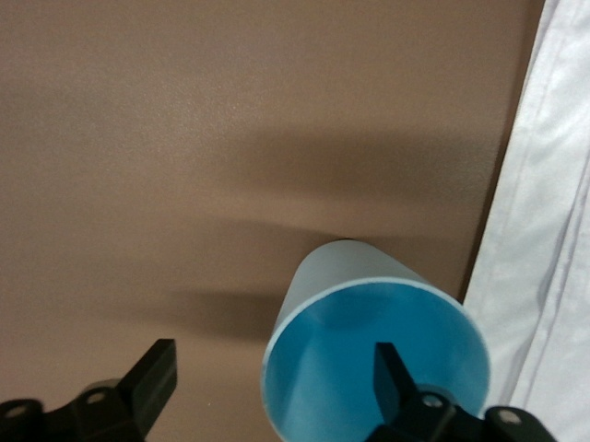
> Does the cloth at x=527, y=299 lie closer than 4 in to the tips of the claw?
nope
